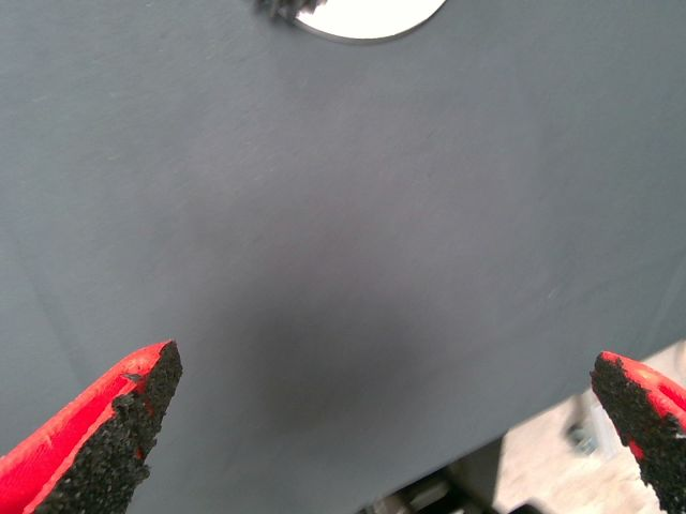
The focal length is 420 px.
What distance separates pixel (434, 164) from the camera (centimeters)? 24.7 centimeters
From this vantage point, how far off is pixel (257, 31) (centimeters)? 21.4 centimeters
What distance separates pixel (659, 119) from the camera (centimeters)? 28.5 centimeters
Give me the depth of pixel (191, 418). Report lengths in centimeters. 23.4 centimeters
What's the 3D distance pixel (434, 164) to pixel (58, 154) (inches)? 7.7 inches
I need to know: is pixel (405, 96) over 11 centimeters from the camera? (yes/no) Yes
